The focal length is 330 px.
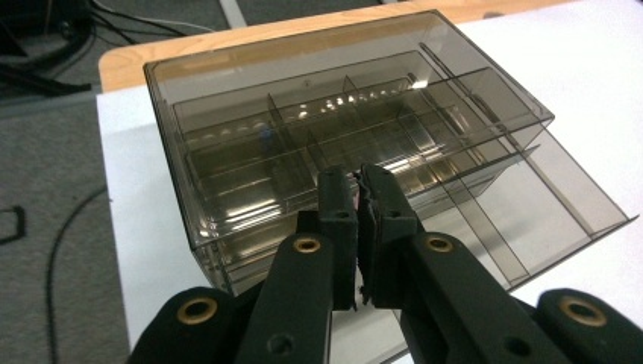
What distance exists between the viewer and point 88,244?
35.33 inches

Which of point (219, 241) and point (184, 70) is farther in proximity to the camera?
point (184, 70)

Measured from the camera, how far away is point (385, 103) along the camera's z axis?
30.1 cm

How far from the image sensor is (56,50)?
48.91 inches

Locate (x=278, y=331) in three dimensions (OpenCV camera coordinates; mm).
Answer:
(-7, 23, 52)

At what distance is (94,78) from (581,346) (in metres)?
1.545

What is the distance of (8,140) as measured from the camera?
3.409ft

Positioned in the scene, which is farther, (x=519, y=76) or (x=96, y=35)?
(x=96, y=35)

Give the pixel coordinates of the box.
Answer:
(425, 114)

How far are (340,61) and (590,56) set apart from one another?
1.270 ft

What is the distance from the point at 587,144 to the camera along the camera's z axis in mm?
352

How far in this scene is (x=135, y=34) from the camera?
4.481ft

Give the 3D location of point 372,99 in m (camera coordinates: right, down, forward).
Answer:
(0.046, -0.076, 0.300)

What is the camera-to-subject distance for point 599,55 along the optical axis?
0.441 meters

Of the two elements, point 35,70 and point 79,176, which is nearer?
point 79,176

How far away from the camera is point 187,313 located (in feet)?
0.194

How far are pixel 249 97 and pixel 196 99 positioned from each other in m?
0.040

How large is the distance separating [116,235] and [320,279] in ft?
0.809
